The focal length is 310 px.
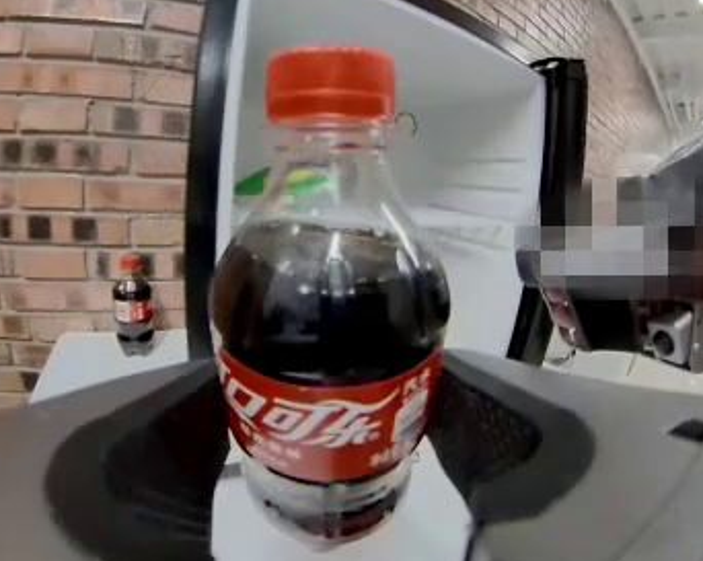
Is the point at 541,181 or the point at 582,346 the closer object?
the point at 582,346

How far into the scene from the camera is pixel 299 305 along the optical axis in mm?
77

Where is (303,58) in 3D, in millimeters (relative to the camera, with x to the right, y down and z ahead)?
(-12, -56, 65)

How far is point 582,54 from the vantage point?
1035mm

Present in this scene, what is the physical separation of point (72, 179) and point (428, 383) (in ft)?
1.759

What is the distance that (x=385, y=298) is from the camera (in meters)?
0.081

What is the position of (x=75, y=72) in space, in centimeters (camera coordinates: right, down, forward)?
(-41.1, -28.4, 28.4)

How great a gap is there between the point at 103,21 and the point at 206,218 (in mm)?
445

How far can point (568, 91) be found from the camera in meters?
0.297

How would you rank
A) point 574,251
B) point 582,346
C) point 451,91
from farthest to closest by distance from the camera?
point 451,91, point 582,346, point 574,251

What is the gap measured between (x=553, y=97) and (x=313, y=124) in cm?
40.0

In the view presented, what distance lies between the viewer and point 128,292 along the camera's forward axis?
15.11 inches

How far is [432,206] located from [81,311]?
0.622 m

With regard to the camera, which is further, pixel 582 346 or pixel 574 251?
pixel 582 346

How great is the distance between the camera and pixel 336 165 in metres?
0.082

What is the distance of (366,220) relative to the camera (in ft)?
0.278

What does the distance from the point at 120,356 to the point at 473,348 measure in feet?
1.757

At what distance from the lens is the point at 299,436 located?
0.296 ft

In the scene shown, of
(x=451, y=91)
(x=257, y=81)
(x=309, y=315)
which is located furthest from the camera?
(x=451, y=91)

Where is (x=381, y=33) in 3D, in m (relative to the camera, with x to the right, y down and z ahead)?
(0.035, -0.232, 0.237)

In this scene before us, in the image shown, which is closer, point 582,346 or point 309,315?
point 309,315

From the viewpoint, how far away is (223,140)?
16.6cm

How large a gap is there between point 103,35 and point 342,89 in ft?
1.707
